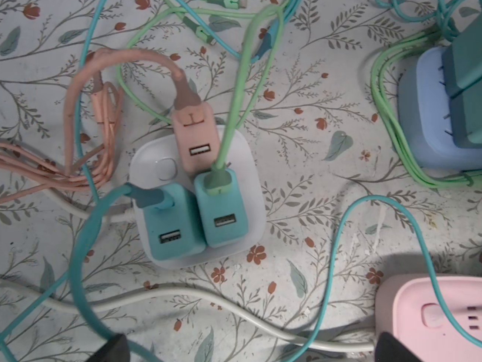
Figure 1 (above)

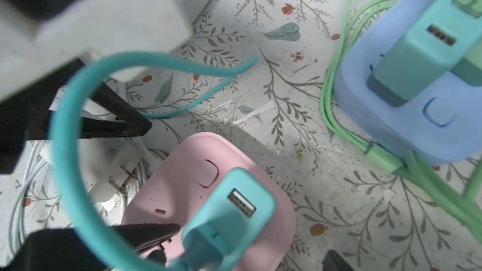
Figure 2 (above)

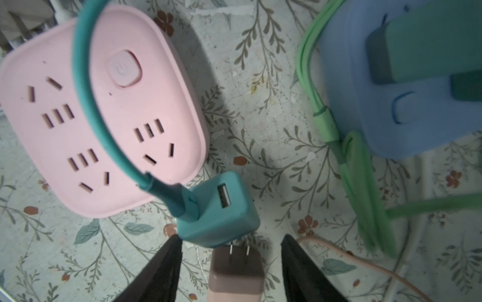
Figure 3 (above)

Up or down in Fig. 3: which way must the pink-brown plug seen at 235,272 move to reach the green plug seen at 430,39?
up
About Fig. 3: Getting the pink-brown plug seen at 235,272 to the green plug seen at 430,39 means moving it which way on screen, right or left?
right
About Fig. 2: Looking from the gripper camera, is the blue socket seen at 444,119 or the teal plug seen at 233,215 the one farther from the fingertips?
the blue socket
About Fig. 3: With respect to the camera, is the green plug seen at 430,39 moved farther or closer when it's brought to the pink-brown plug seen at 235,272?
farther
